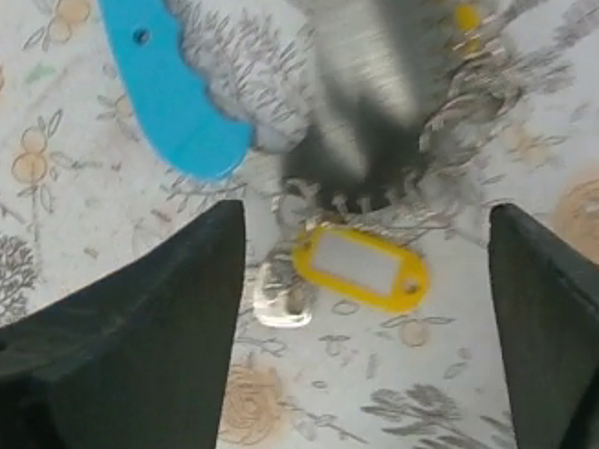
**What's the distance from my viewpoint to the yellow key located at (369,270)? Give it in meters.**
0.250 meters.

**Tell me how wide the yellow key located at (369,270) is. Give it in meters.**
0.023 meters.

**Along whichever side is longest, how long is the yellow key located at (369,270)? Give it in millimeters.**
48 millimeters.

